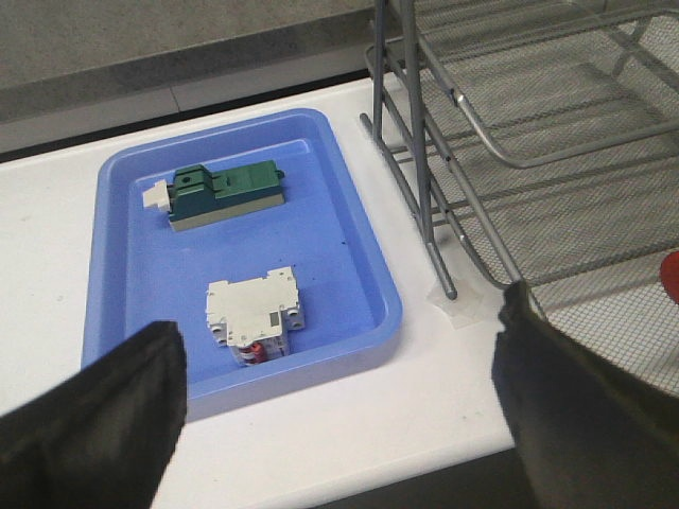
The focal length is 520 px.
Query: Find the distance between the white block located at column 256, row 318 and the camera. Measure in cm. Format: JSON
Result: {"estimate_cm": 41.6}
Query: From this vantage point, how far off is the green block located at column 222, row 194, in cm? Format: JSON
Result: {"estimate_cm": 52.5}
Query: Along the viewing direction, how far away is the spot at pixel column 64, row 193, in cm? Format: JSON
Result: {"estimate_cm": 60.4}
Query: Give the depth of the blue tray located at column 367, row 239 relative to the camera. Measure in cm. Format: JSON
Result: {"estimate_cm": 47.0}
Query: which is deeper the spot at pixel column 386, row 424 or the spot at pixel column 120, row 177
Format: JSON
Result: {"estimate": "spot at pixel column 120, row 177"}
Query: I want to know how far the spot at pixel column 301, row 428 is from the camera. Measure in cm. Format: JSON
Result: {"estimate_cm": 39.3}
